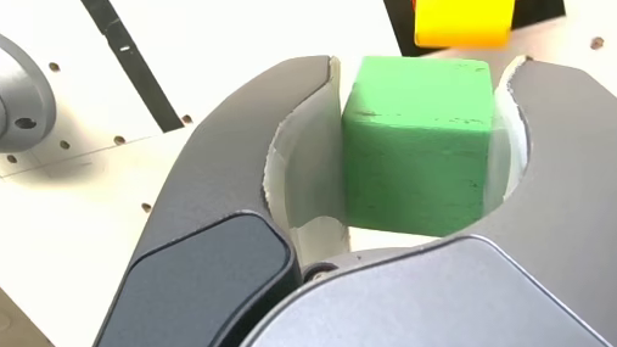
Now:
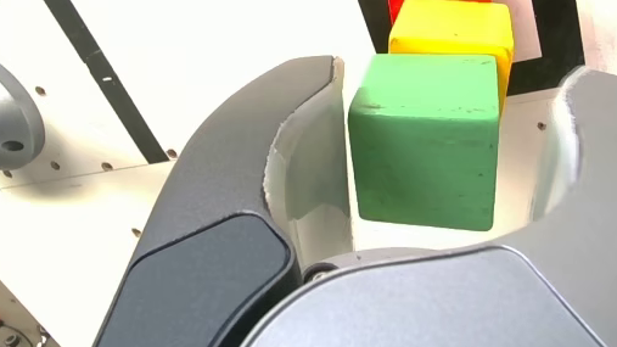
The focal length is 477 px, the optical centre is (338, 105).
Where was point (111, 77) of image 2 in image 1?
[129, 46]
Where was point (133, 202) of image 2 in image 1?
[145, 177]
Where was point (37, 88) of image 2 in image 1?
[50, 64]
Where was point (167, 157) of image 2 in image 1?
[182, 124]
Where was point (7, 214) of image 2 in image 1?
[8, 205]
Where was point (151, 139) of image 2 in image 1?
[167, 107]
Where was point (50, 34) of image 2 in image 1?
[69, 8]
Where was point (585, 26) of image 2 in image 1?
out of view
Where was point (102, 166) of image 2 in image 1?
[115, 140]
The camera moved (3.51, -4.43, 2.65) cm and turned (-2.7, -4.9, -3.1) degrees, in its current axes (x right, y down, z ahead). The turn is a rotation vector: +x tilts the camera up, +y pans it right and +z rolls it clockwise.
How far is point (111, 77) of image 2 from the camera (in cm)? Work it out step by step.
Match in image 1: (129, 46)
Lens distortion: small
Without the rotation = (129, 46) rotated by (2.7, 4.9, 3.1) degrees = (179, 15)
Shift in x = 179 - 111 = 68 px
Pixels from centre = 179 - 338 = -159 px
Depth = (focal length * move right - pixels from centre * move ahead) / shift = (477 * 3.51 - (-159) * 2.65) / 68 = (1674.27 - (-421.35)) / 68 = 2095.62 / 68 = 30.8 cm
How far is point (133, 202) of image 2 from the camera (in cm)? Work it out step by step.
Match in image 1: (145, 177)
Lens distortion: small
Without the rotation = (145, 177) rotated by (2.7, 4.9, 3.1) degrees = (189, 143)
Shift in y = 143 - 202 = -59 px
Pixels from centre = 143 - 105 = 38 px
Depth = (focal length * move down - pixels from centre * move ahead) / shift = (477 * (-4.43) - 38 * 2.65) / (-59) = (-2113.11 - 100.7) / (-59) = -2213.81 / (-59) = 37.5 cm
